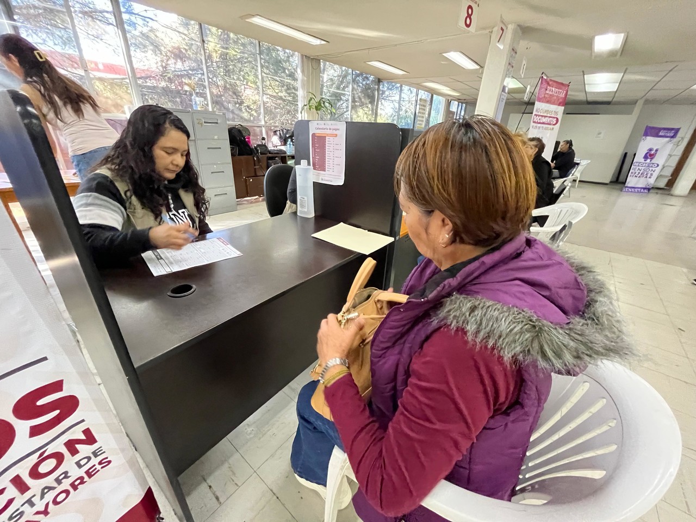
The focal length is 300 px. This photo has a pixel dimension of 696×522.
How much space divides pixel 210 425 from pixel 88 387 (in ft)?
1.86

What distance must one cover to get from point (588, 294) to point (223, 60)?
5.91 metres

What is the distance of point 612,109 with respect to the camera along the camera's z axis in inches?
364

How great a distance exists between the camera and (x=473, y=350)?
0.46 m

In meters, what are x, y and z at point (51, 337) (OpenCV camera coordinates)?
(-0.52, 0.13, 0.52)

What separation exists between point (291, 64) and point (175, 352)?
655cm

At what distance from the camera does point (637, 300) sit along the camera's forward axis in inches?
98.0

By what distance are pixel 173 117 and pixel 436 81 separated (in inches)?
309

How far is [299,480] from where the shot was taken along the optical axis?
3.57 ft

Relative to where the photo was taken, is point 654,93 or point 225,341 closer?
point 225,341

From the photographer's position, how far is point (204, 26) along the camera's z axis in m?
4.36

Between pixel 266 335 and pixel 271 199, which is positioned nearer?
pixel 266 335

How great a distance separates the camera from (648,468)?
0.49 meters

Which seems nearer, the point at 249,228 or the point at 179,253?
the point at 179,253

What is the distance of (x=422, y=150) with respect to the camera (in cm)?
53

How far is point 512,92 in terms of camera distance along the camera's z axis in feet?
27.3

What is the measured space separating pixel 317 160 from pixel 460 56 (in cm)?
506

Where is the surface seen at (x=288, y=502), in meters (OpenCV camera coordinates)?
(-0.22, 0.88, 1.08)

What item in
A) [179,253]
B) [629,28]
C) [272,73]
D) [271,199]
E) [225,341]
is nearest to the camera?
[225,341]

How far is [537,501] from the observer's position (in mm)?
674

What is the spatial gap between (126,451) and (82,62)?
4.77 m

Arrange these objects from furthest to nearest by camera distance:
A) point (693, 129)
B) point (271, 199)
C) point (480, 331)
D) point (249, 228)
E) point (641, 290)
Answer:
point (693, 129), point (641, 290), point (271, 199), point (249, 228), point (480, 331)

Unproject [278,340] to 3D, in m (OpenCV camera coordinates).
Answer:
(-0.28, 0.32, 1.20)
